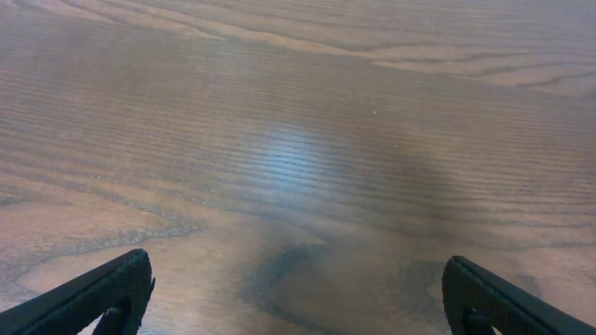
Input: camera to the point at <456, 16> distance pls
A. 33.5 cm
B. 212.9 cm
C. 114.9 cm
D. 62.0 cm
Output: A
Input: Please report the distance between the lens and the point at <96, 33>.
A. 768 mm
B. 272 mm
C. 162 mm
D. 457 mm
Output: B
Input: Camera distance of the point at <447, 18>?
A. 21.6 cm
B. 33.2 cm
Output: B
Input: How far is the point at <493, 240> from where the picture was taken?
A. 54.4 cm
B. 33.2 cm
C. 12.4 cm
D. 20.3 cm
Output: D
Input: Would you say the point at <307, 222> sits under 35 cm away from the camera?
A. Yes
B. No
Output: A
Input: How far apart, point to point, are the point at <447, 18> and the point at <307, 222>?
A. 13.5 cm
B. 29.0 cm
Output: B
